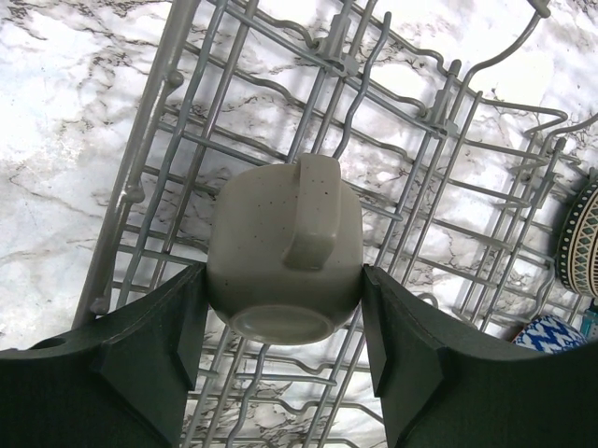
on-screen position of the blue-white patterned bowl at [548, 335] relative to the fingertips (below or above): Below.
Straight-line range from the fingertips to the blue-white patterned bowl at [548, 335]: 28 cm.
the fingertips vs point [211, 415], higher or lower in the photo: Higher.
